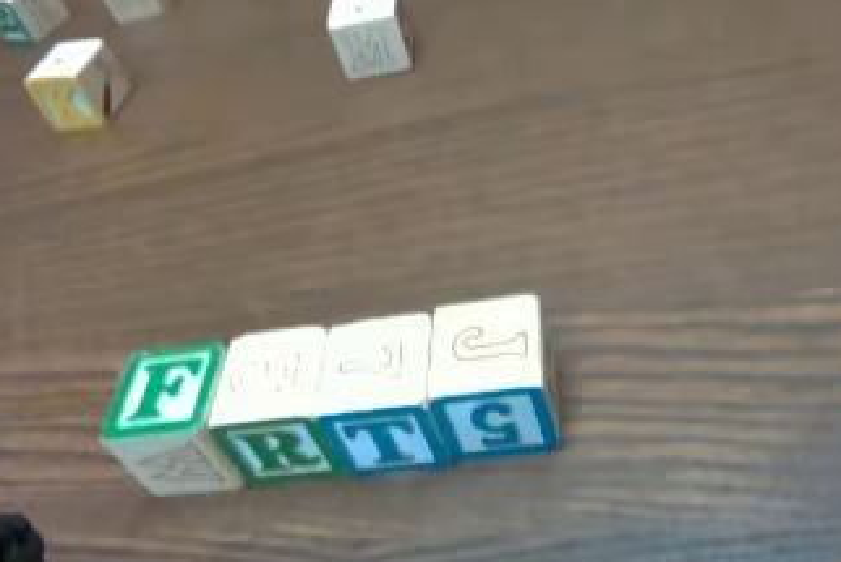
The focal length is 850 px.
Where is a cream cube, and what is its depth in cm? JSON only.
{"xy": [369, 19], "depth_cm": 36.3}
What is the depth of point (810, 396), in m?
0.222
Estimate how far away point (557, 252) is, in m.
0.281
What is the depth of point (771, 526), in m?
0.200
